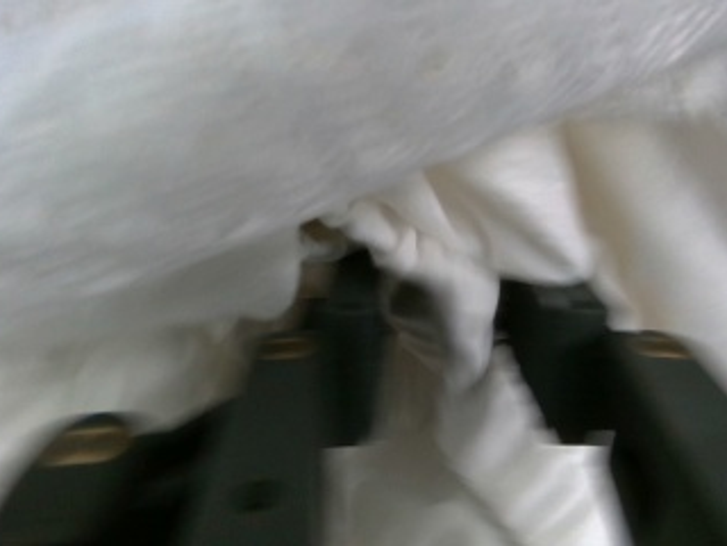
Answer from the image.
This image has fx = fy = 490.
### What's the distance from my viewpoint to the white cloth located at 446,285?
Approximately 9.2 cm.

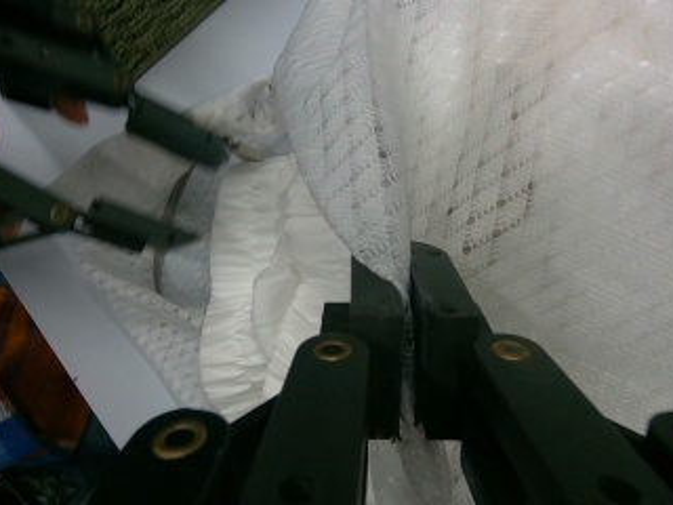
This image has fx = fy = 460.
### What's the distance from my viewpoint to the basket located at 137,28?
Approximately 27.4 cm.

